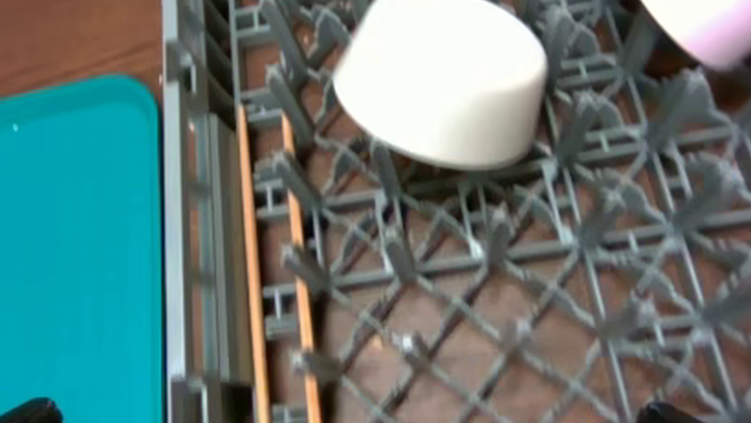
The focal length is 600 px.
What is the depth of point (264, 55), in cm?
43.8
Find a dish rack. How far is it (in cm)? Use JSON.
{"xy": [671, 266], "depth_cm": 33.5}
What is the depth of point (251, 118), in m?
0.41
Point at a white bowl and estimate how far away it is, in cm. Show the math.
Pixel: (444, 63)
Edges: (353, 38), (537, 116)
Apparent size = sqrt((537 - 353)**2 + (116 - 38)**2) = 200 px
Actual size ~ 10.2 cm
Depth = focal length * actual size / apparent size = 600 * 10.2 / 200 = 30.6 cm
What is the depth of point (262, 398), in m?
0.34
